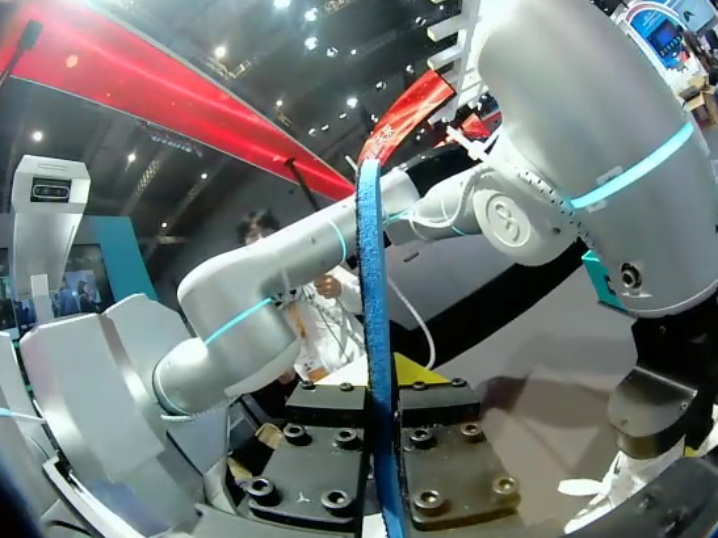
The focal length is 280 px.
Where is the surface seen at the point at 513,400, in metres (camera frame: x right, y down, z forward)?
(0.333, 0.299, 0.495)

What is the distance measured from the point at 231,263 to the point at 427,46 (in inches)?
286.93

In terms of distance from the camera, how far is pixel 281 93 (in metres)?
4.831

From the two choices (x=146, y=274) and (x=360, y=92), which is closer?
(x=146, y=274)

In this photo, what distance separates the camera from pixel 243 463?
150.1 cm

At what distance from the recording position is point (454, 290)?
2491 mm

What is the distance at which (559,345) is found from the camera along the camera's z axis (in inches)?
21.03

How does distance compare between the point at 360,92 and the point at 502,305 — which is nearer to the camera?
the point at 502,305

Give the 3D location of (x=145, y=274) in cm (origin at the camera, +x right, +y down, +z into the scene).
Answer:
(-199.6, 8.4, 202.6)

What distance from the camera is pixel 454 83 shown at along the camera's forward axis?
543.7 cm

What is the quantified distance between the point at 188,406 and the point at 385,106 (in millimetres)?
7409

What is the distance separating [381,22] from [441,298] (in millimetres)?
5501

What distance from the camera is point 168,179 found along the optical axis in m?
4.816

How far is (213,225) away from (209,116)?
2949 millimetres

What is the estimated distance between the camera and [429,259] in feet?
8.188

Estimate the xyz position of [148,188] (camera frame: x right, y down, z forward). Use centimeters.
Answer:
(-464.8, -165.9, 462.4)

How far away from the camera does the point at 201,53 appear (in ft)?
10.485

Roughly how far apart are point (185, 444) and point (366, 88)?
705.7 centimetres

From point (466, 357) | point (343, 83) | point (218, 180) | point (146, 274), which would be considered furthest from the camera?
point (218, 180)

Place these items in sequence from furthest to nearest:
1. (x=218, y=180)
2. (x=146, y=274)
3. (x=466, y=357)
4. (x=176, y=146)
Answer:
(x=218, y=180)
(x=176, y=146)
(x=146, y=274)
(x=466, y=357)

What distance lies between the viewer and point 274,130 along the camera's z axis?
5280mm

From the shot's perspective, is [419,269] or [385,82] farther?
[385,82]

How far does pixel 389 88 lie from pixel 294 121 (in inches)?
98.11
